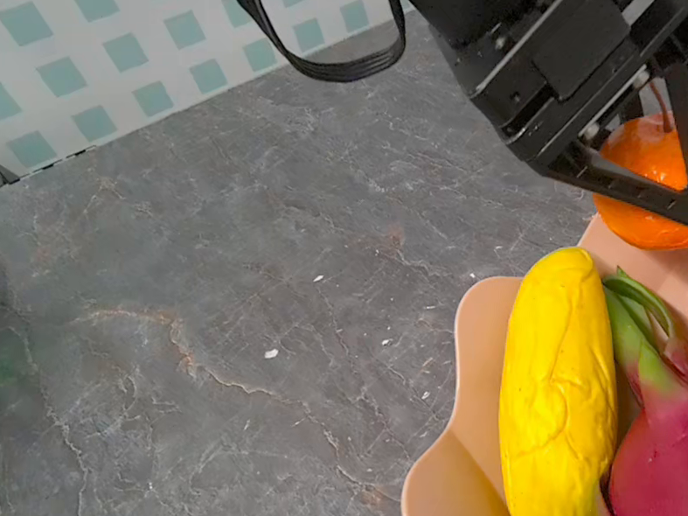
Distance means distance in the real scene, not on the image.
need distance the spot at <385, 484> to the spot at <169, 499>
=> Estimated: 11.6 cm.
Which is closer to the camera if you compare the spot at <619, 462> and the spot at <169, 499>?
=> The spot at <619, 462> is in front.
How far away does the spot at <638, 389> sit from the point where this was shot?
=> I'd estimate 22.6 cm.
